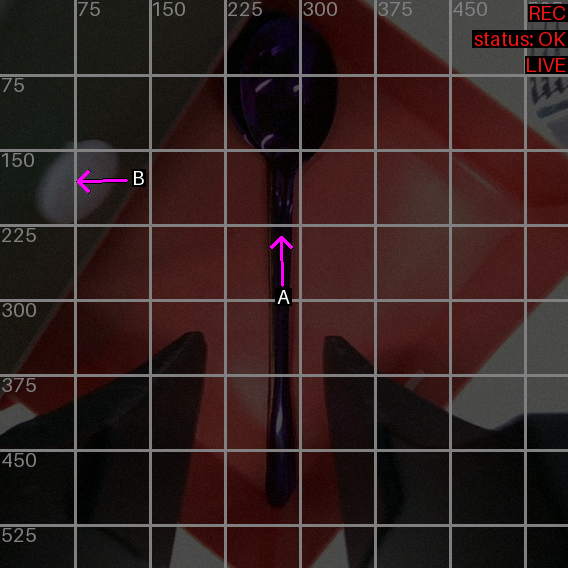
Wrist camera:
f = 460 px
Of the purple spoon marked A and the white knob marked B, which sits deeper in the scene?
the purple spoon
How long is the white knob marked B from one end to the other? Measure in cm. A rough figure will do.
2 centimeters
